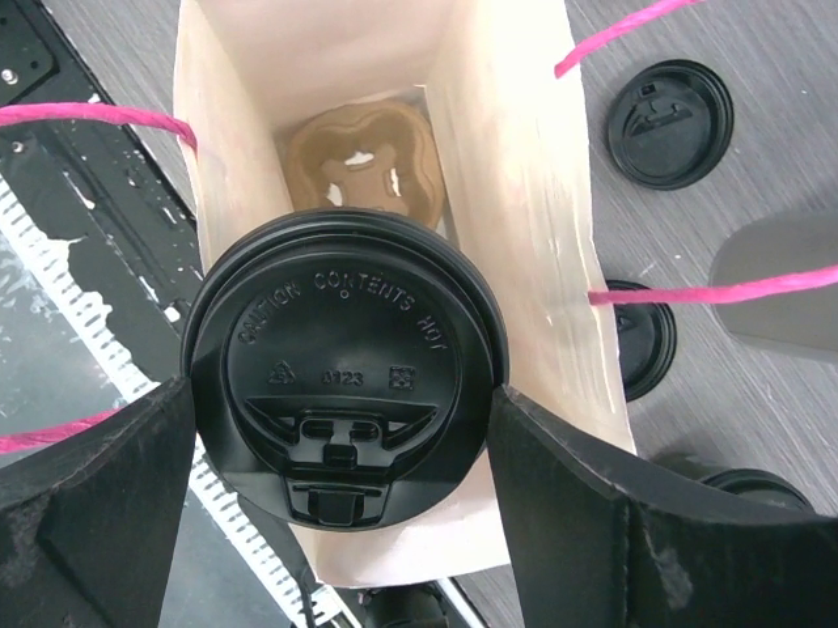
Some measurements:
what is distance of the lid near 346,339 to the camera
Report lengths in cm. Looks like 13.7 cm.
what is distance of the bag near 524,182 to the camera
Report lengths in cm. Looks like 21.3 cm.
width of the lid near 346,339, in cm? 7.8 cm, roughly.
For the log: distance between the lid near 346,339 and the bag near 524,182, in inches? Looks like 4.6 in.
